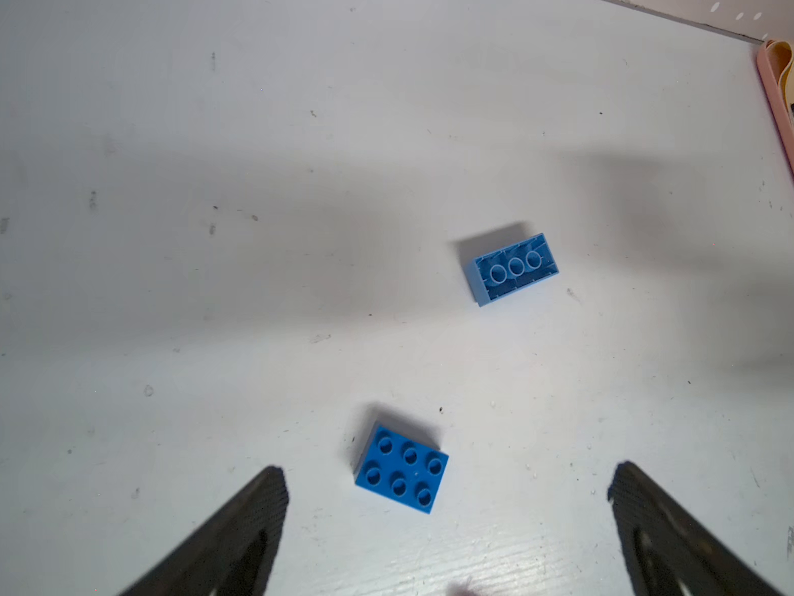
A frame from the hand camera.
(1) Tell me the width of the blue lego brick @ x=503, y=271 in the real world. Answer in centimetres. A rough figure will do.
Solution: 3
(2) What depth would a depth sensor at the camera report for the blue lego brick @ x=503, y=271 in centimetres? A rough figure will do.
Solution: 24
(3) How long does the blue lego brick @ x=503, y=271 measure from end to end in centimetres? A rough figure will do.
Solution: 7
